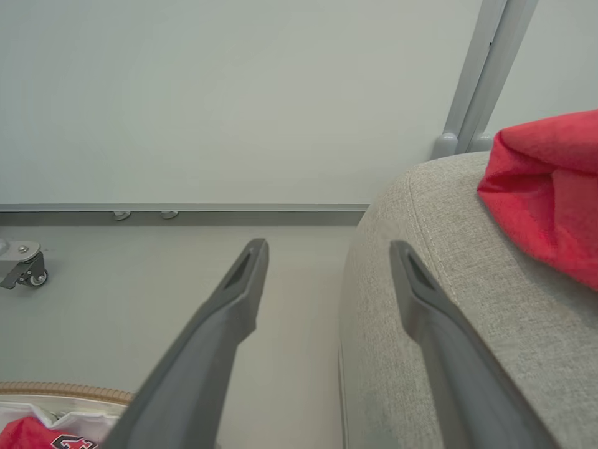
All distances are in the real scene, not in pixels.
d(the point at <53, 303>, the point at <70, 373>) - 0.16 m.
line length the point at <309, 250> to the point at <124, 121> - 0.40 m.
the point at <124, 121> z distance from camera - 0.52 m.
distance from the point at <260, 15> to the point at <160, 302> - 0.49 m.
depth of the point at <309, 250> - 0.64 m.
camera depth of the point at <232, 140> - 0.54 m.
the point at <70, 373> compared to the point at <53, 303>, nearer - The point at <70, 373>.
